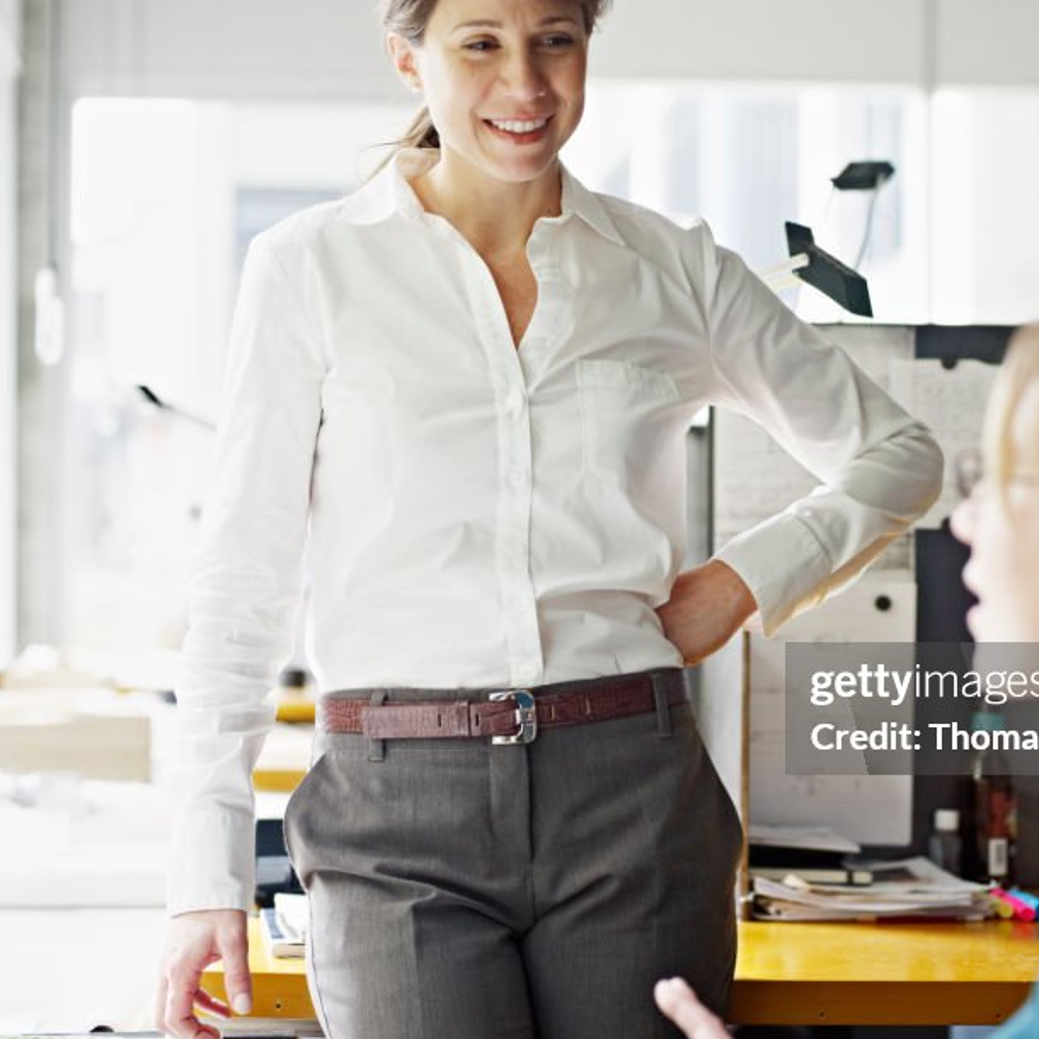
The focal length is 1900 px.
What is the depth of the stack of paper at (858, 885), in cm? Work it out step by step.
Opposite edges: (748, 893), (990, 890)
Actual size ≈ 26.9 cm
Size in pixels = √((990 − 748)² + (893 − 890)²) = 242 px
Distance = focal length × actual size / size in pixels = 1900 × 26.9 / 242 = 211.2 cm
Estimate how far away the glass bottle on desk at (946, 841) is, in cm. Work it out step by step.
Opposite edges: (948, 808), (948, 872)
Actual size ≈ 7.8 cm
Size in pixels = 872 − 808 = 64 px
Distance = focal length × actual size / size in pixels = 1900 × 7.8 / 64 = 231.6 cm
